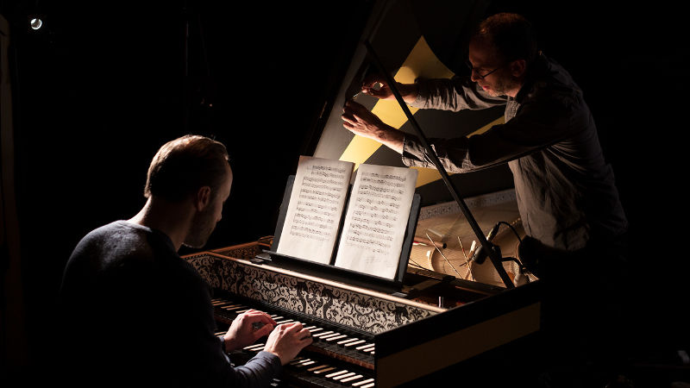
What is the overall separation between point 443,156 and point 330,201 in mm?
532

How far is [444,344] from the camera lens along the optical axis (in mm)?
1366

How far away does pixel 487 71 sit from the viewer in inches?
87.2

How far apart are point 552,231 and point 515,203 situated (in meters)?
0.64

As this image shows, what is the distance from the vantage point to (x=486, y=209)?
112 inches

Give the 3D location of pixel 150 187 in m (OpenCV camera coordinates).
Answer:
(-0.61, -0.02, 1.54)

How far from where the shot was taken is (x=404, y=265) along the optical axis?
183cm

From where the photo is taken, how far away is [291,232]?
84.9 inches

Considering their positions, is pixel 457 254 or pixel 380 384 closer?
pixel 380 384

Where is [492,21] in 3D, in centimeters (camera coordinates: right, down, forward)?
(64, -75, 216)

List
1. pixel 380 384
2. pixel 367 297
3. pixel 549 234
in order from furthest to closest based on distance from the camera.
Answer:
pixel 549 234, pixel 367 297, pixel 380 384

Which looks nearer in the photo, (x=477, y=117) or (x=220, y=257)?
(x=220, y=257)

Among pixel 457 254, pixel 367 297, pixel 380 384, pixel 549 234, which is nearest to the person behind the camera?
pixel 380 384

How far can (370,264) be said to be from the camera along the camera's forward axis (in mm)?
1884

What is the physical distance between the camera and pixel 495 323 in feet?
4.96

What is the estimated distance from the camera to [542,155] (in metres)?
2.24

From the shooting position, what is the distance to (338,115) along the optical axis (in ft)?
8.38

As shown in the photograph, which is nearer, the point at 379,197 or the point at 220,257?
the point at 379,197

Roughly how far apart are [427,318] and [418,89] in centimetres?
153

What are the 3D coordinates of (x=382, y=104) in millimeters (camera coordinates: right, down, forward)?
(213, -507, 2805)

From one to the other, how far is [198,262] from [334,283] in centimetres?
81

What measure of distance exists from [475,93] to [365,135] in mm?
648

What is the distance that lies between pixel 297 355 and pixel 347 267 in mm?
377
